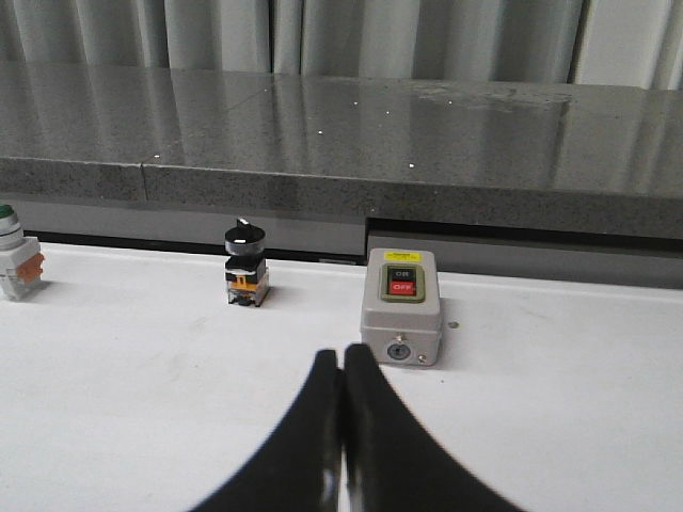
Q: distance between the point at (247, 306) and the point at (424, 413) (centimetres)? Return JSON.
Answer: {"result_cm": 18.9}
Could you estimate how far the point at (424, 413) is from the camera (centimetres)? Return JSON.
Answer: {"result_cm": 35.6}
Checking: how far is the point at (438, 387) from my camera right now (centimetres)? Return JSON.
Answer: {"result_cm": 37.8}
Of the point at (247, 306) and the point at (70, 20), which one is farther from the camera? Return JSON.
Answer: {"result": "point at (70, 20)"}
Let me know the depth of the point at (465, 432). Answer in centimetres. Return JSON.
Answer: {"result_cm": 34.1}
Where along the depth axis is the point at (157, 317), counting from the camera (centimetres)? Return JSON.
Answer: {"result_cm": 45.2}
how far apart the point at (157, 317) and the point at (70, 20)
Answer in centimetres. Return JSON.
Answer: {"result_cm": 97.7}
